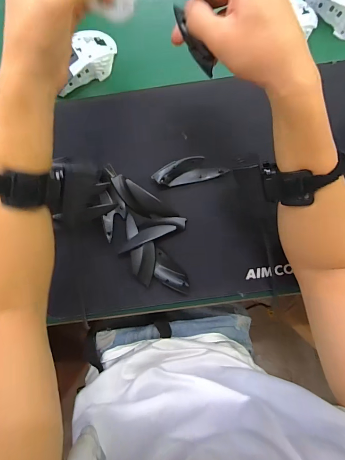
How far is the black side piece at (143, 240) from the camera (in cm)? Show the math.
Edges: (118, 252), (176, 226)
True size ≈ 8.6 cm
Apparent size = √((176 - 118)² + (252 - 226)²) = 64 px
Focal length ≈ 290 px
Depth = focal length · true size / apparent size = 290 · 8.6 / 64 = 39.0 cm
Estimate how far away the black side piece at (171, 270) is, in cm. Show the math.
Edges: (155, 260), (188, 290)
True size ≈ 6.2 cm
Apparent size = √((188 - 155)² + (290 - 260)²) = 45 px
Depth = focal length · true size / apparent size = 290 · 6.2 / 45 = 40.0 cm
